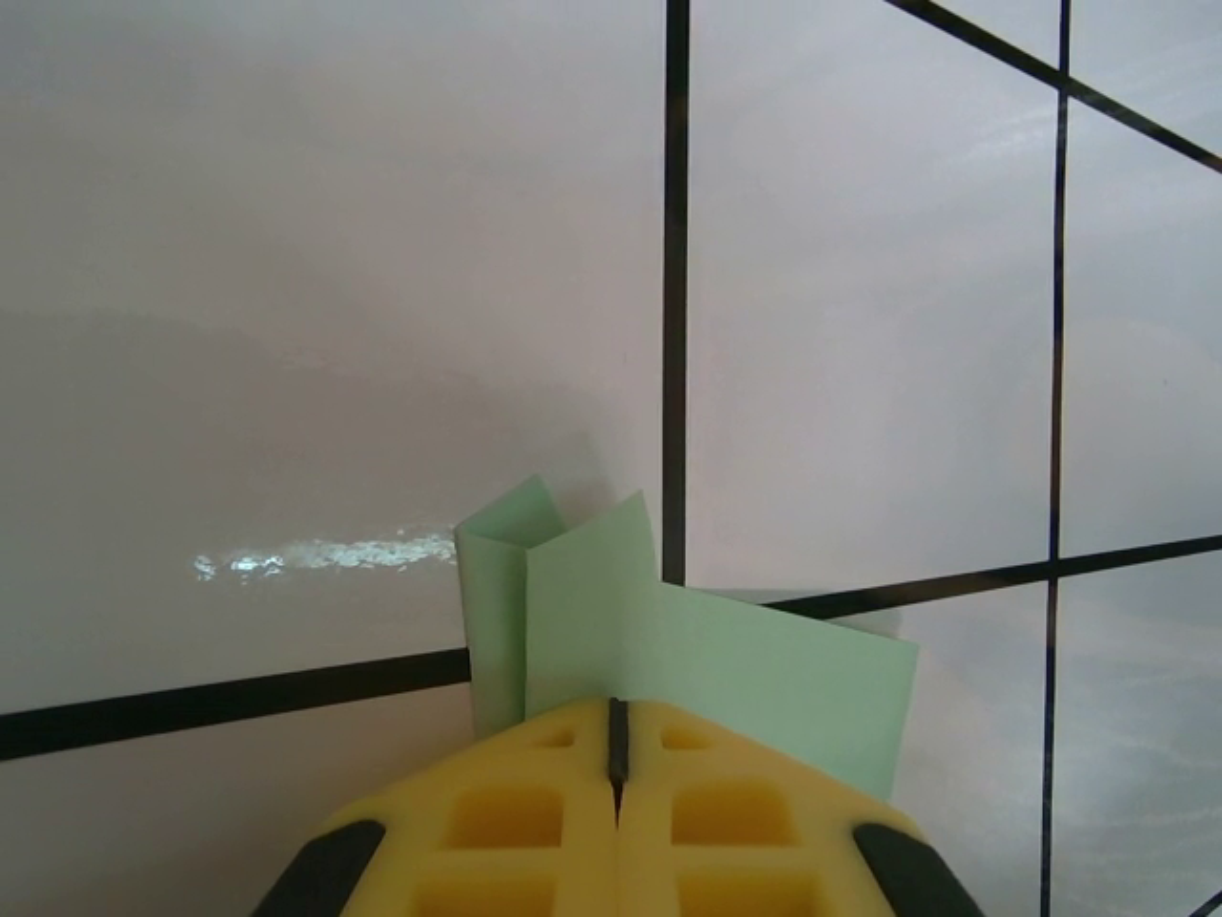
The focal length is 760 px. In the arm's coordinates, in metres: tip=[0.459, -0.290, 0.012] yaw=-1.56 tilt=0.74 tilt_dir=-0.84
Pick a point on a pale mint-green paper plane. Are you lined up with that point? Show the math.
Pale mint-green paper plane: pixel (569, 616)
Where the gripper would land, going straight down: (603, 730)
Error right in the image ≈ -0.005 m
Error up in the image ≈ 0.015 m
Image right, in the arm's axes = (cos(yaw), sin(yaw)) = (cos(-1.56), sin(-1.56)) = (0.011, -1.000)
Image up, in the arm's axes = (-sin(yaw), cos(yaw)) = (1.000, 0.011)
Move = error right × image right + error up × image up = -0.005 × (0.011, -1.000) + 0.015 × (1.000, 0.011) = (0.015, 0.005) m
New position = tip + move = (0.459, -0.290) + (0.015, 0.005) = (0.474, -0.285) m
Length of the move = √(0.015² + 0.005²) = 0.016 m
Lined up (within 0.02 m)? 0.016 < 0.02, so yes
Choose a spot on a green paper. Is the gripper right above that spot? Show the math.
Green paper: pixel (493, 539)
Where the gripper would land, going straight down: (603, 730)
Error right in the image ≈ -0.016 m
Error up in the image ≈ 0.025 m
Image right, in the arm's axes = (cos(yaw), sin(yaw)) = (cos(-1.56), sin(-1.56)) = (0.011, -1.000)
Image up, in the arm's axes = (-sin(yaw), cos(yaw)) = (1.000, 0.011)
Move = error right × image right + error up × image up = -0.016 × (0.011, -1.000) + 0.025 × (1.000, 0.011) = (0.025, 0.016) m
New position = tip + move = (0.459, -0.290) + (0.025, 0.016) = (0.484, -0.274) m
Length of the move = √(0.025² + 0.016²) = 0.030 m
Lined up (within 0.02 m)? 0.030 ≥ 0.02, so no
